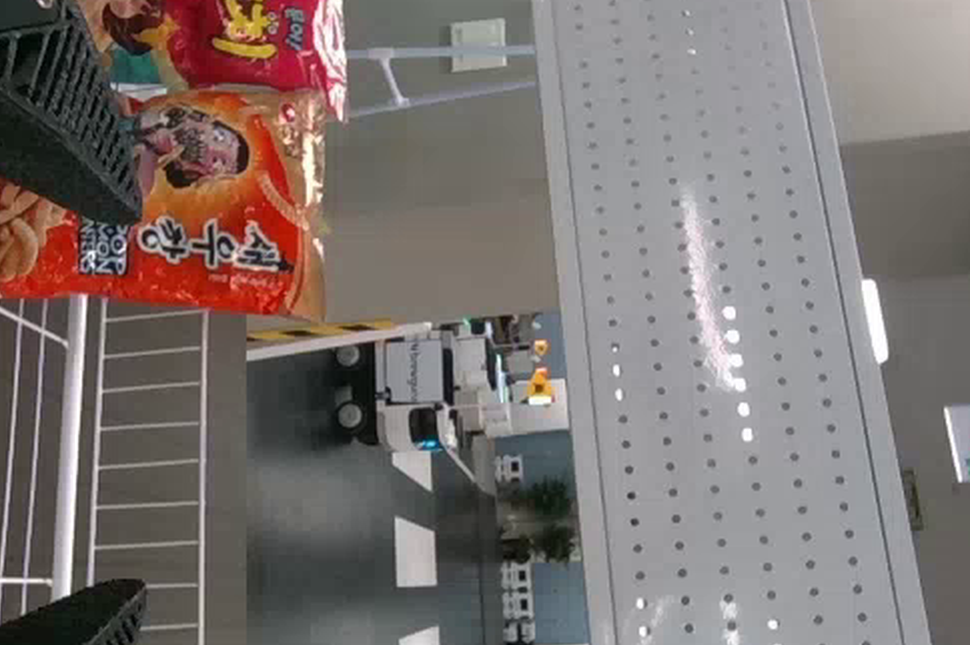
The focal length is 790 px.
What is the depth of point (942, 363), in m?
2.30
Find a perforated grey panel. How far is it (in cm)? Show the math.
Location: (740, 423)
Edges: (571, 418), (882, 389)
Span in pixels = √((882 − 571)² + (418 − 389)²) = 312 px
Actual span ≈ 19.2 cm
Distance = focal length × actual span ÷ span in pixels = 790 × 19.2 ÷ 312 = 48.6 cm
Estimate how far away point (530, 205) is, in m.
1.69
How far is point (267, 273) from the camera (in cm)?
52.8
